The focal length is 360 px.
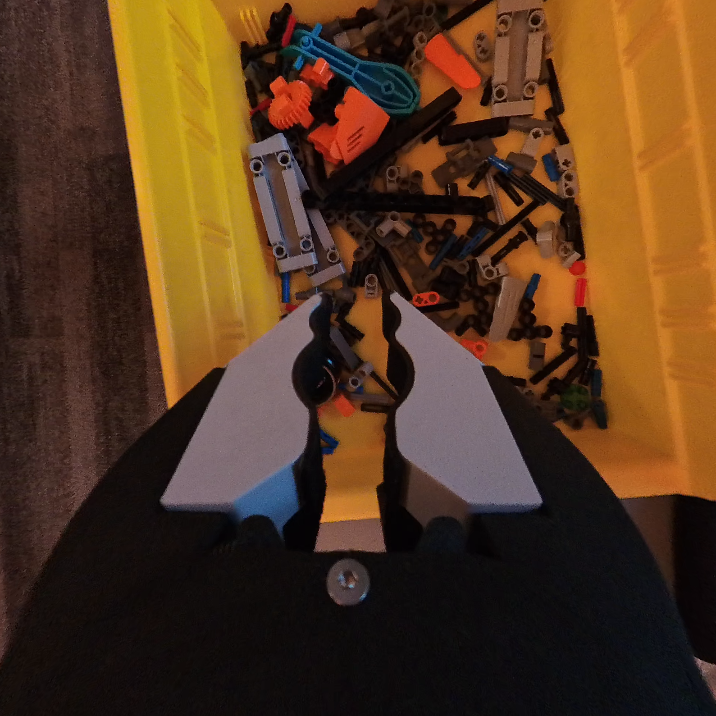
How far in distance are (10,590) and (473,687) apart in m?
1.653

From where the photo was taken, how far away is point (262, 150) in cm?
19.5

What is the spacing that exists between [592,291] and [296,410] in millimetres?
195

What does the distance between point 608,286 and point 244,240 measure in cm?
19.7

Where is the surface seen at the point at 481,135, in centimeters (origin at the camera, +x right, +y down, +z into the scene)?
(7.2, -12.9, 19.9)

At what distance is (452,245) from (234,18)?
181 millimetres

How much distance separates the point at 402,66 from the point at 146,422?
110.1cm

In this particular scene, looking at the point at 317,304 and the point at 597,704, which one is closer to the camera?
the point at 597,704

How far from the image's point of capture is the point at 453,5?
196mm

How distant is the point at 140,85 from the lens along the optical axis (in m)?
0.129

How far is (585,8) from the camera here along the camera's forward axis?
0.165 metres

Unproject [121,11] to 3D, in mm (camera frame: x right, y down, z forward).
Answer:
(-87, -127, 123)

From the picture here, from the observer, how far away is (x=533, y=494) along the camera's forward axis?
67 mm

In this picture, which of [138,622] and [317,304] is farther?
[317,304]

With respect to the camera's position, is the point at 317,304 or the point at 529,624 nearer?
the point at 529,624

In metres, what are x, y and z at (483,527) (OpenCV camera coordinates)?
(0.021, 0.028, 0.063)

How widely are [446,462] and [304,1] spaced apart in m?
0.254

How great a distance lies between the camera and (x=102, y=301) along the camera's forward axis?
3.326ft

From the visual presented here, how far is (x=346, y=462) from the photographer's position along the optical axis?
0.730ft

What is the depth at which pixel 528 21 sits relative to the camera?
0.584 ft

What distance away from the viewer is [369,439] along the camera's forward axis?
9.15 inches
